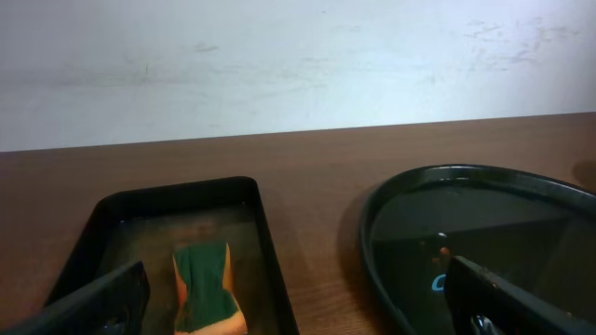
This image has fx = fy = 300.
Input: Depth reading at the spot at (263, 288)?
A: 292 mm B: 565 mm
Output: A
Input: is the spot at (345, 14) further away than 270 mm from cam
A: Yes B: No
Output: A
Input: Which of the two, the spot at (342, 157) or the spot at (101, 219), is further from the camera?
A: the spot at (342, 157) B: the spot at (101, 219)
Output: A
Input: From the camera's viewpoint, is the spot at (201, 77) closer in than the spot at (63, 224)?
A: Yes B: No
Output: B
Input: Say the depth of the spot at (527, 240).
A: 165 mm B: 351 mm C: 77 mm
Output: B
